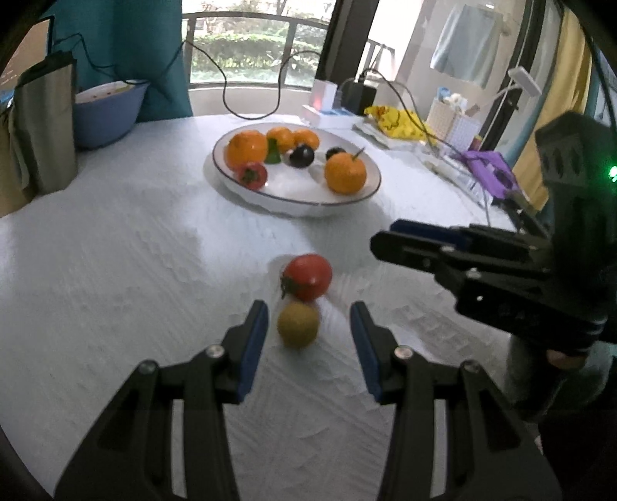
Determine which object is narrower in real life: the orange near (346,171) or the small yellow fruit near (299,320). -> small yellow fruit
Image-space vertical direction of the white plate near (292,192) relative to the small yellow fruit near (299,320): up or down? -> up
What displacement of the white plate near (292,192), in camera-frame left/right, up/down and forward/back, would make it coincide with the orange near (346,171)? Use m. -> 0.051 right, 0.019 up and 0.008 back
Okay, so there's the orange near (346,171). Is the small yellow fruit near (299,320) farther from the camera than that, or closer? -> closer
